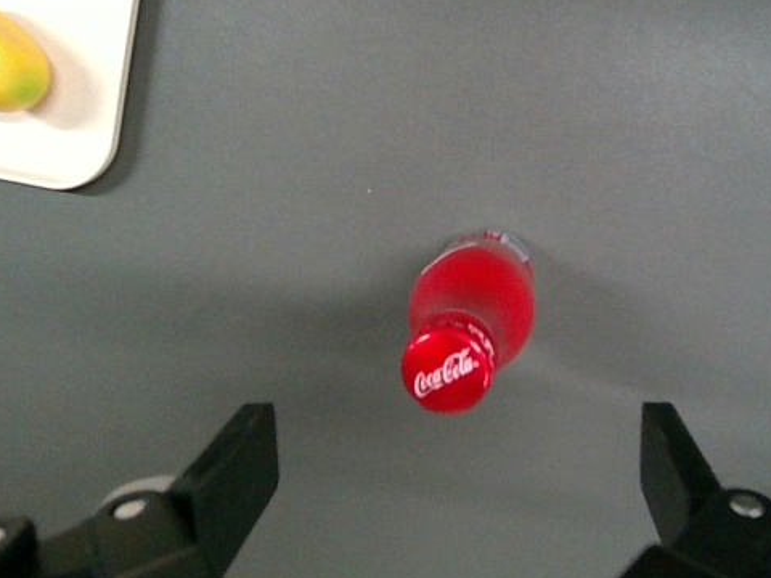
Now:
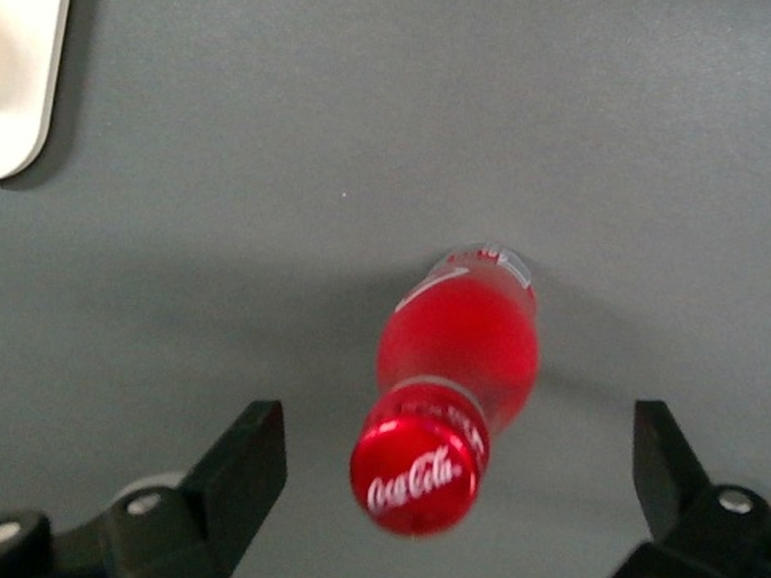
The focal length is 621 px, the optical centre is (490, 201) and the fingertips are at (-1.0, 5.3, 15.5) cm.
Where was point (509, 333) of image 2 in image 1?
[511, 288]
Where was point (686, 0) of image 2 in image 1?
[654, 19]
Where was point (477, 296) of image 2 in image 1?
[486, 261]
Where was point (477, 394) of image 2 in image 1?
[488, 323]
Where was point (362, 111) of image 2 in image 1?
[382, 120]
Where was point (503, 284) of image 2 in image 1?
[506, 256]
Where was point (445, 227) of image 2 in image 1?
[455, 216]
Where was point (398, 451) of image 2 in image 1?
[434, 353]
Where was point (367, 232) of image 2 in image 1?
[387, 222]
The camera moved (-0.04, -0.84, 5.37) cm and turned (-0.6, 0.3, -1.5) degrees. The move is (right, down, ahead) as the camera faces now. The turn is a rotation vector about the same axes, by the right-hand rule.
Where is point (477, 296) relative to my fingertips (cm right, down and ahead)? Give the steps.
In image 1: (486, 261)
Lens distortion: small
Without the rotation = (486, 261) rotated by (0.6, -0.3, 1.5) degrees = (481, 254)
Shift in y = 254 − 296 = -42 px
Pixels from centre = 254 − 201 = 53 px
Depth = (focal length × move down − pixels from centre × move ahead) / shift = (621 × (-0.84) − 53 × 5.37) / (-42) = (-521.64 − 284.61) / (-42) = -806.25 / (-42) = 19.2 cm
Right of the camera = (x − centre x) × depth / focal length = (477 − 490) × 19.2 / 621 = -0.4 cm
Down from the camera = (y − centre y) × depth / focal length = (296 − 201) × 19.2 / 621 = 2.9 cm
Offset = (right, down, depth) − fingertips = (-0.4, 2.9, 19.2) − (-1.0, 5.3, 15.5) = (0.6, -2.4, 3.7) cm
Between the fingers? no
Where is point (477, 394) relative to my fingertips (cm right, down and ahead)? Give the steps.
In image 1: (488, 323)
Lens distortion: small
Without the rotation = (488, 323) rotated by (0.6, -0.3, 1.5) degrees = (482, 316)
Shift in y = 316 − 394 = -78 px
Pixels from centre = 316 − 201 = 115 px
Depth = (focal length × move down − pixels from centre × move ahead) / shift = (621 × (-0.84) − 115 × 5.37) / (-78) = (-521.64 − 617.55) / (-78) = -1139.19 / (-78) = 14.6 cm
Right of the camera = (x − centre x) × depth / focal length = (477 − 490) × 14.6 / 621 = -0.3 cm
Down from the camera = (y − centre y) × depth / focal length = (394 − 201) × 14.6 / 621 = 4.5 cm
Offset = (right, down, depth) − fingertips = (-0.3, 4.5, 14.6) − (-1.0, 5.3, 15.5) = (0.7, -0.8, -0.9) cm
Between the fingers? yes
